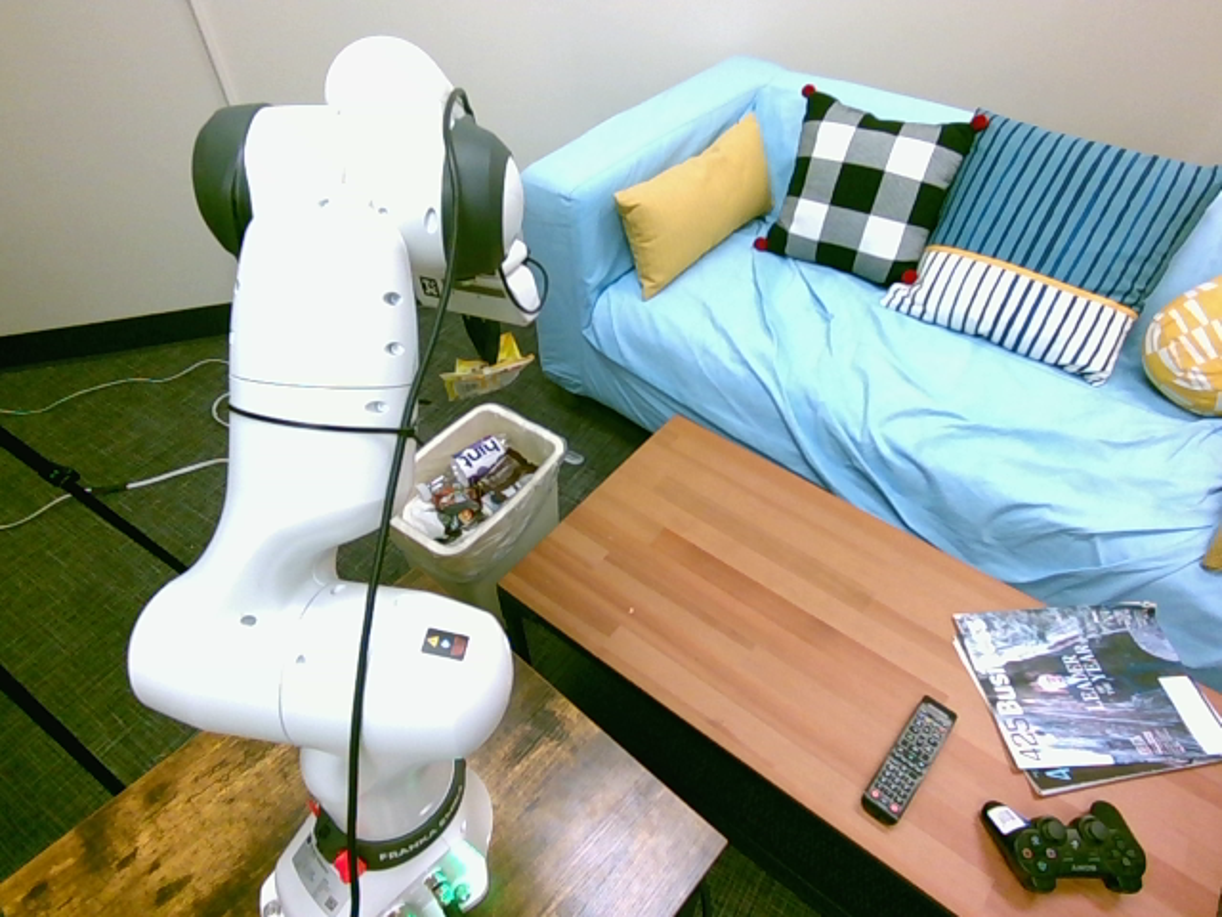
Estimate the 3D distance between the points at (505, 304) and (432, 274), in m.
0.126
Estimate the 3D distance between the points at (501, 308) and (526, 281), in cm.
5.5
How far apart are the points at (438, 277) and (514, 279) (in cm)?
13.7
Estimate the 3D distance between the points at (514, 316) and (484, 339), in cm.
9.8
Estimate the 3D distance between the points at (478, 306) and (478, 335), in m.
0.062
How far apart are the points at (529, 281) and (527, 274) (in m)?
0.010
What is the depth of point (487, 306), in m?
1.037
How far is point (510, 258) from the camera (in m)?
0.977
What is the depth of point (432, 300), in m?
1.091
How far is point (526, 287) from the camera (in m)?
0.999
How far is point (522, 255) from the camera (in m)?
0.990
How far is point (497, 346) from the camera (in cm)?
111.2
